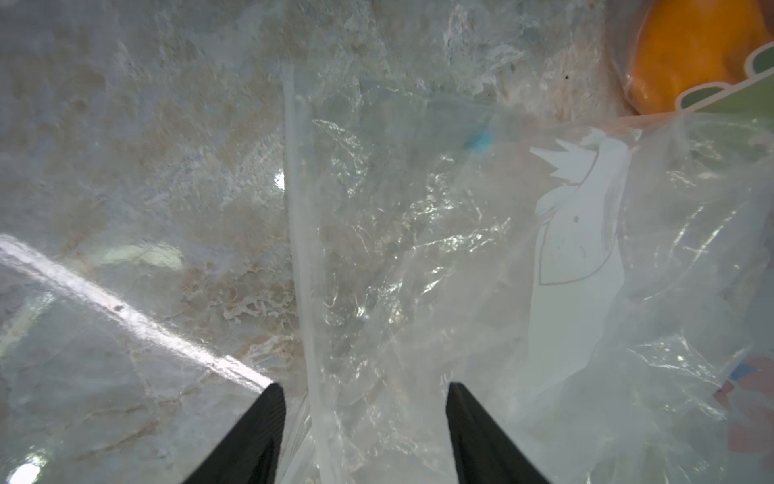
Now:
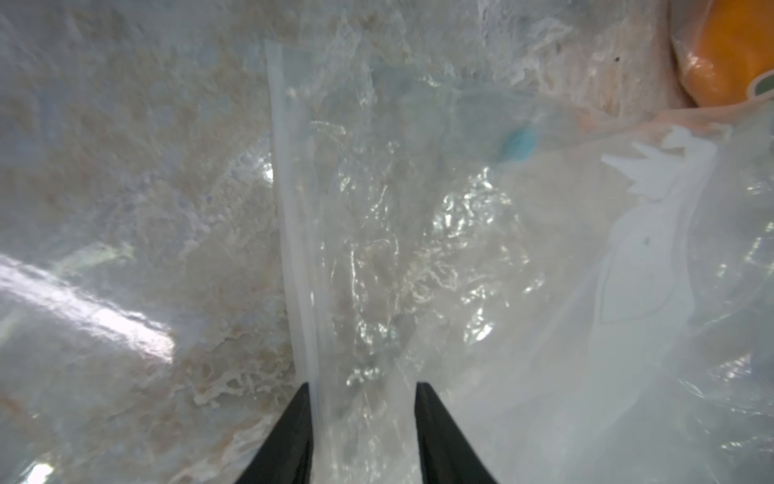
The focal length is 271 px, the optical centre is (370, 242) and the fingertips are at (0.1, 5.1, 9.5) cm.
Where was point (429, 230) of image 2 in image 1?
[403, 202]
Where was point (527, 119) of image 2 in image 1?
[484, 122]
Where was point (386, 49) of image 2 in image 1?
[371, 67]
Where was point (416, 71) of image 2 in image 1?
[394, 84]
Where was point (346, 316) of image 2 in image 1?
[336, 265]
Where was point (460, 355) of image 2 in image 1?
[424, 302]
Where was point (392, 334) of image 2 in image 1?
[371, 282]
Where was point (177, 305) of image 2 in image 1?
[215, 242]
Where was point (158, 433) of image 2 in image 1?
[197, 336]
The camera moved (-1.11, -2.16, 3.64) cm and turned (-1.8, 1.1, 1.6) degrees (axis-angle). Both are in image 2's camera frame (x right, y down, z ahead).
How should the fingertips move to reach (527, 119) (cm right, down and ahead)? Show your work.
Same point in image 1: (484, 122)
Lens distortion: small
With the camera's turn undone = (484, 122) rotated by (1.8, -1.1, -1.6) degrees = (476, 110)
Disparity in x = 476 − 527 = -51 px
Pixels from centre = 476 − 370 = 106 px
Depth = (focal length × move right − pixels from centre × move ahead) ÷ disparity = (271 × (-1.11) − 106 × 3.64) ÷ (-51) = (-300.81 − 385.84) ÷ (-51) = -686.65 ÷ (-51) = 13.5 cm
Right of the camera ≈ 7.8 cm
Down from the camera ≈ -5.7 cm
From the fingertips = (right, down, depth) − fingertips = (7.8, -5.7, 13.5) − (0.1, 5.1, 9.5) = (7.7, -10.8, 4.0) cm
Would closing now pinch that exact spot? no
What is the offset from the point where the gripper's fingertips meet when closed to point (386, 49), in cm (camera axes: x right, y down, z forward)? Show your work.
Same point in image 1: (371, 67)
Lens distortion: small
With the camera's turn undone = (371, 67) rotated by (1.8, -1.1, -1.6) degrees = (361, 55)
Disparity in x = 361 − 386 = -25 px
Pixels from centre = 361 − 370 = -9 px
Depth = (focal length × move right − pixels from centre × move ahead) ÷ disparity = (271 × (-1.11) − (-9) × 3.64) ÷ (-25) = (-300.81 − (-32.76)) ÷ (-25) = -268.05 ÷ (-25) = 10.7 cm
Right of the camera ≈ 0.6 cm
Down from the camera ≈ -7.1 cm
From the fingertips = (right, down, depth) − fingertips = (0.6, -7.1, 10.7) − (0.1, 5.1, 9.5) = (0.5, -12.2, 1.2) cm
Would closing now pinch that exact spot? no
